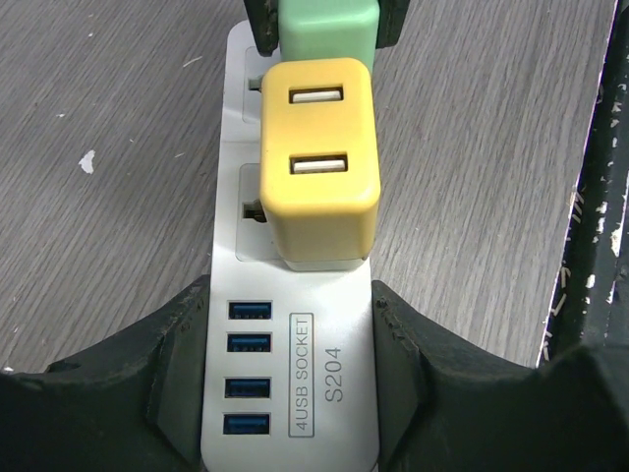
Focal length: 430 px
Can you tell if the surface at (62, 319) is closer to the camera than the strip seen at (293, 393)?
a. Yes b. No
b
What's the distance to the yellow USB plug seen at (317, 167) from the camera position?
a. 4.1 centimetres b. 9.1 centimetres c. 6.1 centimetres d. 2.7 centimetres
b
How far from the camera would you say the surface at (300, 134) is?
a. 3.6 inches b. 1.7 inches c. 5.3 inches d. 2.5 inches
a
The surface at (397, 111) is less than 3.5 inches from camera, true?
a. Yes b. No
b
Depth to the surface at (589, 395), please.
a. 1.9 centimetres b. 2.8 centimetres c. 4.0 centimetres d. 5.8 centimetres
c
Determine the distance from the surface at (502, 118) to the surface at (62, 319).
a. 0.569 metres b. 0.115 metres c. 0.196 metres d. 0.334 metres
c
